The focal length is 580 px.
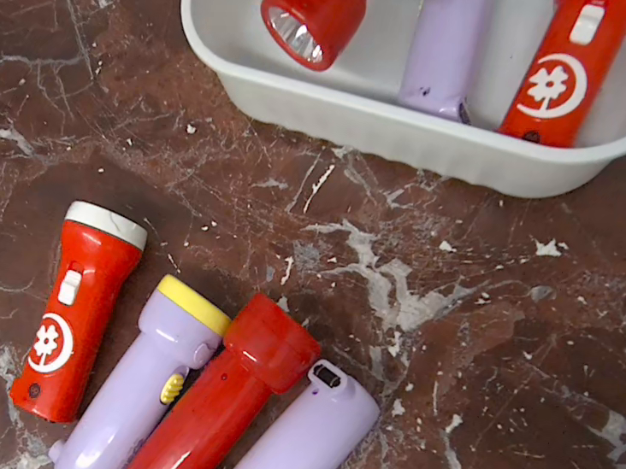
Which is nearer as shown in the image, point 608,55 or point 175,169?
point 608,55

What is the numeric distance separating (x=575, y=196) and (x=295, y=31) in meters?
0.170

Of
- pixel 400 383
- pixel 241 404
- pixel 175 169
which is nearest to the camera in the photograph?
pixel 241 404

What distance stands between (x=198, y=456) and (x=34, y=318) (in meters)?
0.149

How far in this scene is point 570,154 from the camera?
0.910ft

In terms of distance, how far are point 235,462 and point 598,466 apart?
0.179 m

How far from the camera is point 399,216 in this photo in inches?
13.63

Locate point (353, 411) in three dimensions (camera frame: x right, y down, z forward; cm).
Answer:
(1.8, 8.0, 27.6)

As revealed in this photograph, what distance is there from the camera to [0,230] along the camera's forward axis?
36.7 centimetres

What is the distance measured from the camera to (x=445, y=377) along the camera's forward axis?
312mm

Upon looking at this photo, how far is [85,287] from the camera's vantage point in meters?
0.308

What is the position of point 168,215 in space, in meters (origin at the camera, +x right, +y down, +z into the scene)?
(-0.093, -0.010, 0.360)

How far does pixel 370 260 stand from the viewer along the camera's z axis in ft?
1.110

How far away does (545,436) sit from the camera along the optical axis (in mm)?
299

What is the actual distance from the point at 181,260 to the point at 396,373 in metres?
0.141

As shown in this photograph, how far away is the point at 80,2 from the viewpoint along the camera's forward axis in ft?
1.391

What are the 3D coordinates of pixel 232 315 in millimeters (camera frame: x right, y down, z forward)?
(-49, 45, 333)

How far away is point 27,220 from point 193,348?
164 mm

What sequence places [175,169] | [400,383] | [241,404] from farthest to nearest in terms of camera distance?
[175,169], [400,383], [241,404]

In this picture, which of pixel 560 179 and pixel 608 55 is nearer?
pixel 560 179

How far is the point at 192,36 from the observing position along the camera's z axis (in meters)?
0.321

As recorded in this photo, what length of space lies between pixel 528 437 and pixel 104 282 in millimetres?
236

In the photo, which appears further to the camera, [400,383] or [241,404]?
[400,383]
